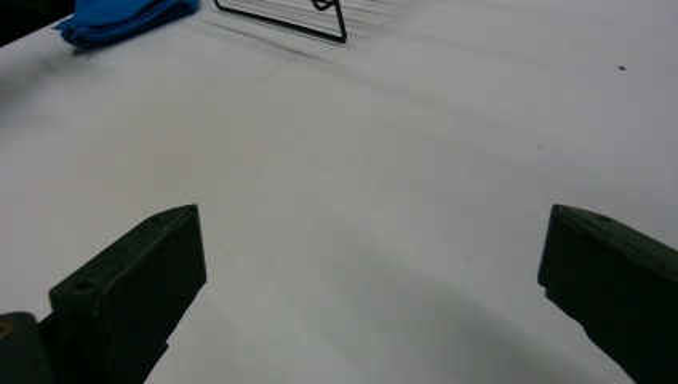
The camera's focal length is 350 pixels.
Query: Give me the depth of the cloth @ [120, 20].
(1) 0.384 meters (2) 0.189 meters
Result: (1) 0.384 meters
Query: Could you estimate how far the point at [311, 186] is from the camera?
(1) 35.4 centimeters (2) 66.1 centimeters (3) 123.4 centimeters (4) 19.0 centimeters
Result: (4) 19.0 centimeters
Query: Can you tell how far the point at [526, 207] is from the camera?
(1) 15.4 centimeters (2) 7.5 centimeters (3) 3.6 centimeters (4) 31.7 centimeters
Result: (1) 15.4 centimeters
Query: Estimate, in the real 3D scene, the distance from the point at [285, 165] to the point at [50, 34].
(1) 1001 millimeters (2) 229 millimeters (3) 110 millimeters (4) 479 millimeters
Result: (4) 479 millimeters
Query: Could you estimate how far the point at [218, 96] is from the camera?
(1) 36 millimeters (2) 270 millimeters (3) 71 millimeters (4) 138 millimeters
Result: (2) 270 millimeters
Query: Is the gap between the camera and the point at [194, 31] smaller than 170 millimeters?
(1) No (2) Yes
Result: (1) No
